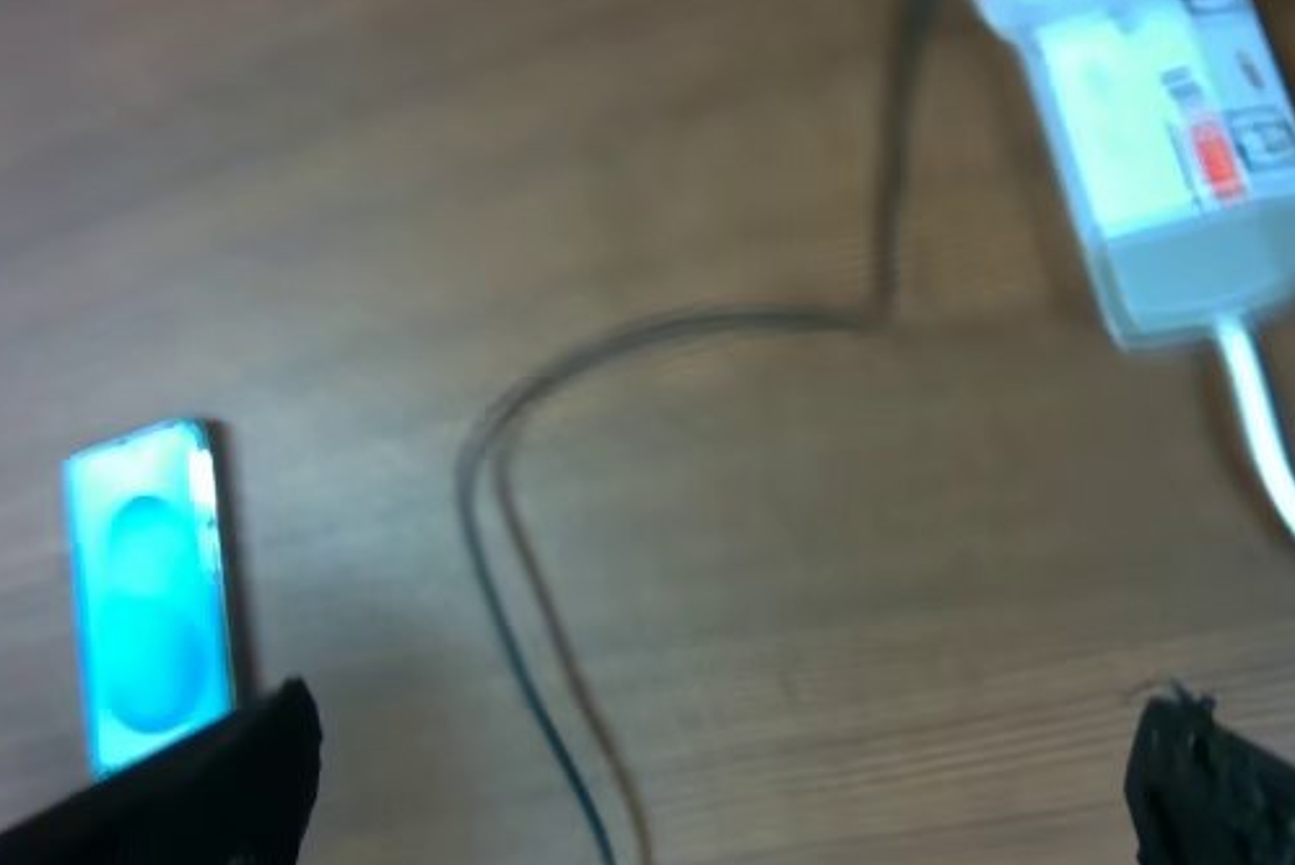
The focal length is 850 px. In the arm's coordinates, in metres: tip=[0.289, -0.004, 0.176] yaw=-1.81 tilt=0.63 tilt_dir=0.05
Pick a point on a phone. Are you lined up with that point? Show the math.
Phone: pixel (144, 510)
Spot straight below the gripper: (844, 631)
Gap right in the image ≈ -0.281 m
Gap up in the image ≈ 0.041 m
Image right, in the arm's axes = (cos(yaw), sin(yaw)) = (cos(-1.81), sin(-1.81)) = (-0.237, -0.972)
Image up, in the arm's axes = (-sin(yaw), cos(yaw)) = (0.972, -0.237)
Move = gap right · image right + gap up · image up = -0.281 · (-0.237, -0.972) + 0.041 · (0.972, -0.237) = (0.106, 0.263) m
Target = tip + move = (0.289, -0.004) + (0.106, 0.263) = (0.395, 0.259) m
Distance to move = √(0.106² + 0.263²) = 0.284 m
Lined up (within 0.02 m)? 0.284 ≥ 0.02, so no
